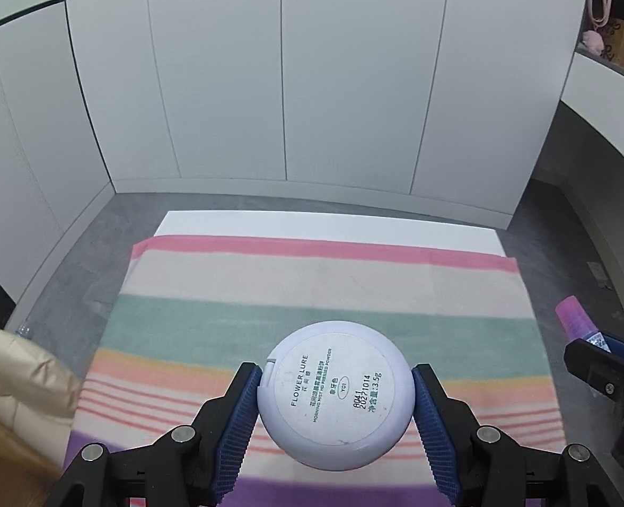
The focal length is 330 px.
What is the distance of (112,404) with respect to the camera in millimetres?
278

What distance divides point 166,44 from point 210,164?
52.5cm

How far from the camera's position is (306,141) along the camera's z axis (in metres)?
1.104

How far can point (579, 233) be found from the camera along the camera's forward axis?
3.915 ft

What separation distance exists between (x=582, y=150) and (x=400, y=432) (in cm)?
196.5

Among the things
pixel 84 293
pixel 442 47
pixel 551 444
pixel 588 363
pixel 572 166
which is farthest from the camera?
pixel 572 166

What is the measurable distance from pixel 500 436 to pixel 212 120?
4.035 ft

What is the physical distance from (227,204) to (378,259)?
0.981 m

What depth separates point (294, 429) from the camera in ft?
0.307

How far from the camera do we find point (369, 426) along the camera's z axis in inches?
3.65

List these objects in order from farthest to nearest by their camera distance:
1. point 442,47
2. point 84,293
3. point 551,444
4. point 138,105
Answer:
point 138,105, point 84,293, point 442,47, point 551,444

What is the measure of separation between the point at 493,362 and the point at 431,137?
87.8 cm

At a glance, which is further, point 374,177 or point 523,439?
point 374,177

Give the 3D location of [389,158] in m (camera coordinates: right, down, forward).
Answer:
(0.266, -0.338, 1.087)

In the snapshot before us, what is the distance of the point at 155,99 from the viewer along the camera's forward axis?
1.041m

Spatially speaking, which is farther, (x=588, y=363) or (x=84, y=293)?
(x=84, y=293)

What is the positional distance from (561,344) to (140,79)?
1.744 metres

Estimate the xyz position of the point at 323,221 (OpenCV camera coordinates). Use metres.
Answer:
(0.017, -0.047, 0.479)

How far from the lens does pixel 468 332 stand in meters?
0.342

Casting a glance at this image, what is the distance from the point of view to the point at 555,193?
4.661ft

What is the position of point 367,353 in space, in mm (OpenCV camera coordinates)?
(20, 35, 110)

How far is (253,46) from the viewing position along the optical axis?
0.875m

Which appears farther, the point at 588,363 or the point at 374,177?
the point at 374,177
